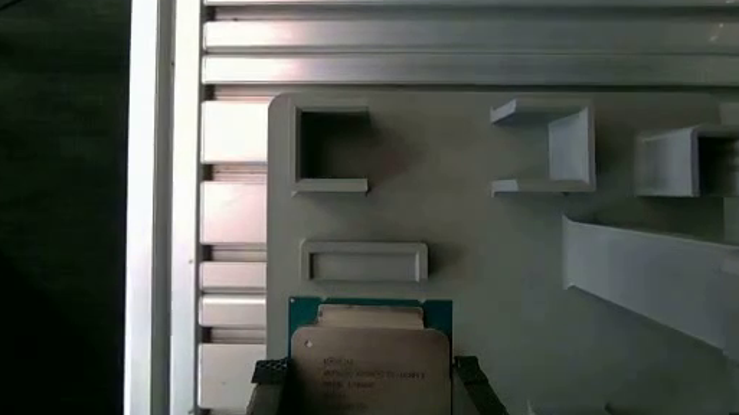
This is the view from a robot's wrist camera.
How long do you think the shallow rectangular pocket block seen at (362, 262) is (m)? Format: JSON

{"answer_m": 0.06}

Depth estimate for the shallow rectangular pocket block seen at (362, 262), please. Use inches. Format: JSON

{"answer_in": 10}

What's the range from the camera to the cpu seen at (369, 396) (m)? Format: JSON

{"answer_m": 0.15}

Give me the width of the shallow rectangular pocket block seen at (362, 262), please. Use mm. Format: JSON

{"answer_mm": 19}

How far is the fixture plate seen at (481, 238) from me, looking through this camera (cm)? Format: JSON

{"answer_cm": 27}

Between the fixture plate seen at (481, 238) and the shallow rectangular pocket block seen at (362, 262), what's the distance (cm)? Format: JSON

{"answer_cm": 6}

